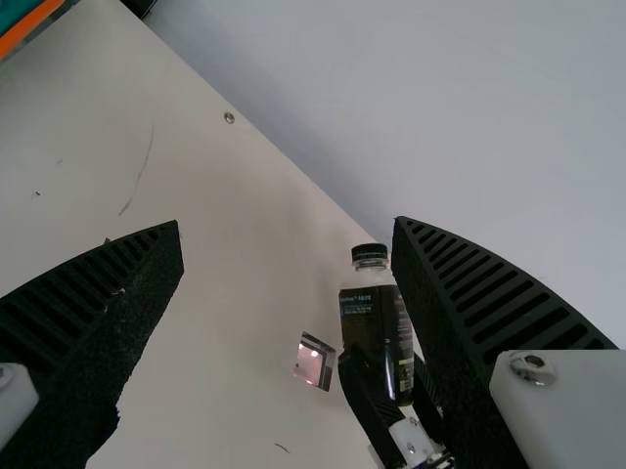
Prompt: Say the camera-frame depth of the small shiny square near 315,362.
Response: Maybe 454mm.

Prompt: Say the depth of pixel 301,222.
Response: Maybe 509mm.

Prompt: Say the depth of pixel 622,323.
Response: Maybe 673mm.

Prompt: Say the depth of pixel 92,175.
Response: Maybe 324mm.

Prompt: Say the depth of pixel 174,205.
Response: Maybe 375mm.

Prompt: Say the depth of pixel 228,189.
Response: Maybe 432mm.

